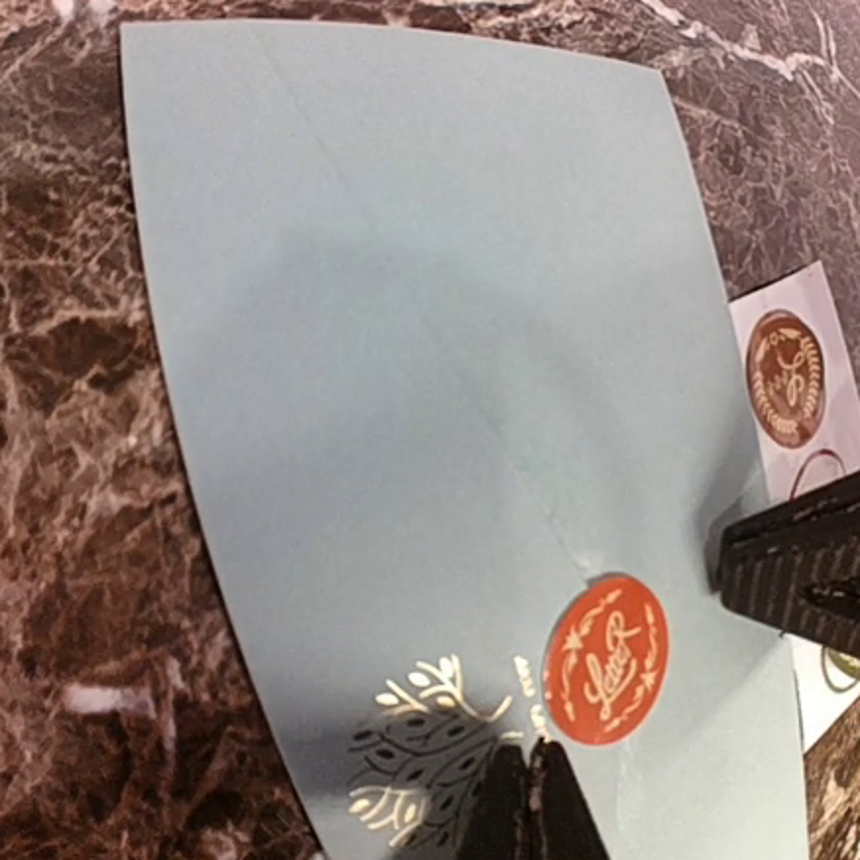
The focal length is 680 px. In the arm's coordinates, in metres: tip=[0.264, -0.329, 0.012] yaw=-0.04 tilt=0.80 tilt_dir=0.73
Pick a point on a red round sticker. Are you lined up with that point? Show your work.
Red round sticker: at (607, 650)
Going straight down, the gripper lands at: (510, 759)
Gap right in the picture ≈ 0.020 m
Gap up in the picture ≈ 0.016 m
Picture right, in the arm's axes = (cos(yaw), sin(yaw)) = (cos(-0.04), sin(-0.04)) = (0.999, -0.040)
Picture up, in the arm's axes = (-sin(yaw), cos(yaw)) = (0.040, 0.999)
Move = gap right × picture right + gap up × picture up = 0.020 × (0.999, -0.040) + 0.016 × (0.040, 0.999) = (0.021, 0.015) m
New position = tip + move = (0.264, -0.329) + (0.021, 0.015) = (0.285, -0.314) m
Length of the move = √(0.021² + 0.015²) = 0.026 m
Lined up (within 0.02 m)? 0.026 ≥ 0.02, so no
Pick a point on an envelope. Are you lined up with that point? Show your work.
Envelope: at (467, 433)
Going straight down, the gripper lands at: (510, 759)
Gap right in the picture ≈ -0.007 m
Gap up in the picture ≈ 0.052 m
Picture right, in the arm's axes = (cos(yaw), sin(yaw)) = (cos(-0.04), sin(-0.04)) = (0.999, -0.040)
Picture up, in the arm's axes = (-sin(yaw), cos(yaw)) = (0.040, 0.999)
Move = gap right × picture right + gap up × picture up = -0.007 × (0.999, -0.040) + 0.052 × (0.040, 0.999) = (-0.005, 0.052) m
New position = tip + move = (0.264, -0.329) + (-0.005, 0.052) = (0.259, -0.277) m
Length of the move = √((-0.005)² + 0.052²) = 0.052 m
Lined up (within 0.02 m)? 0.052 ≥ 0.02, so no
